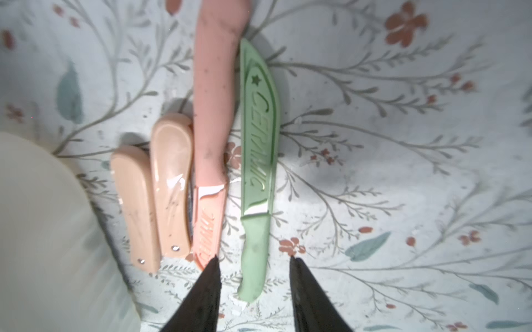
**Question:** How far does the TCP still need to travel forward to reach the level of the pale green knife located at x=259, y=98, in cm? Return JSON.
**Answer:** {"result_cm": 2.7}

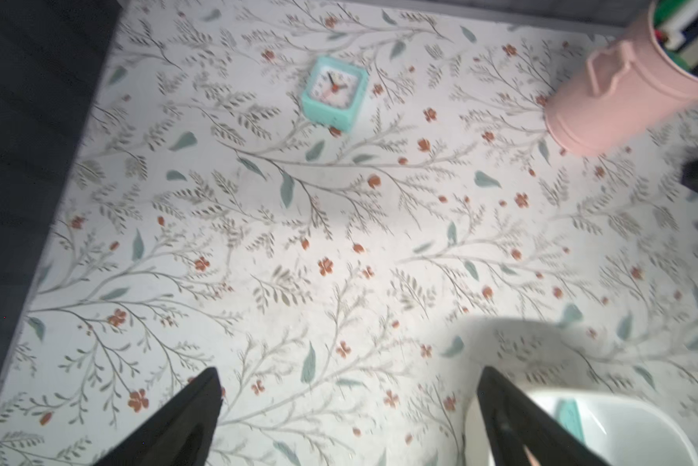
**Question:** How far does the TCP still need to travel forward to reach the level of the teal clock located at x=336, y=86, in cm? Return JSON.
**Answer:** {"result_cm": 26.7}

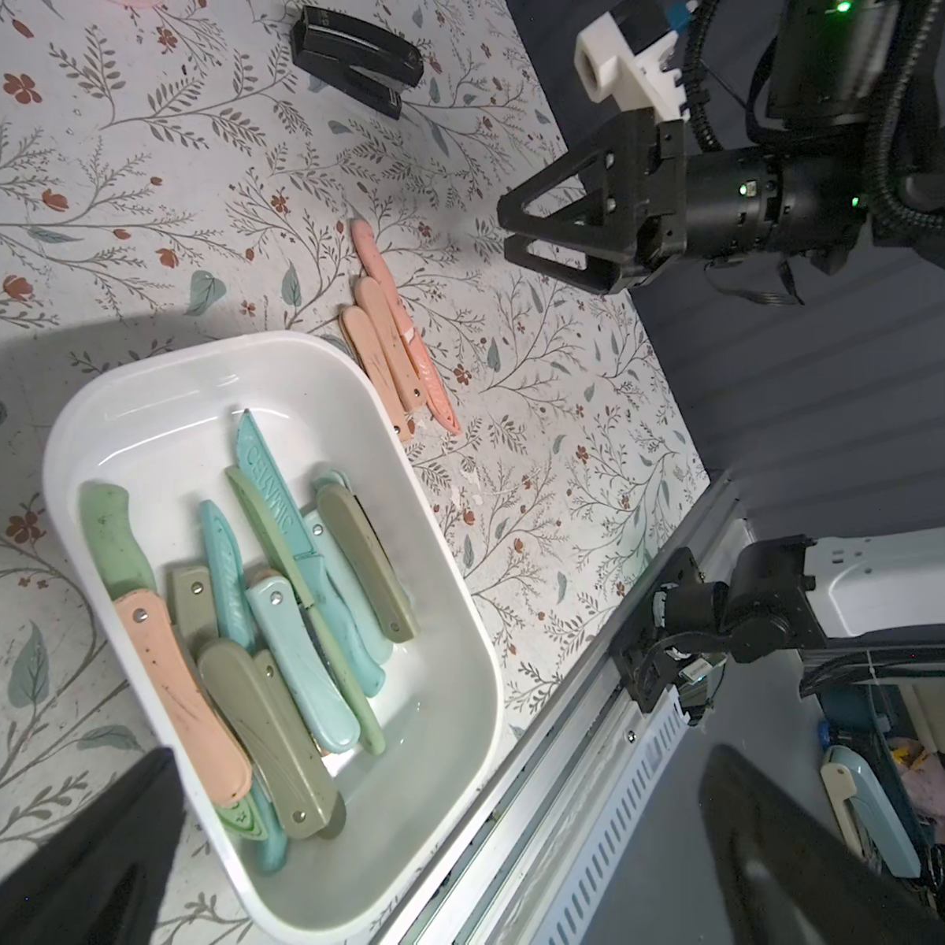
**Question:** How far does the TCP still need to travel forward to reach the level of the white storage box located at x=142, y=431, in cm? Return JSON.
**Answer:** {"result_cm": 18.7}

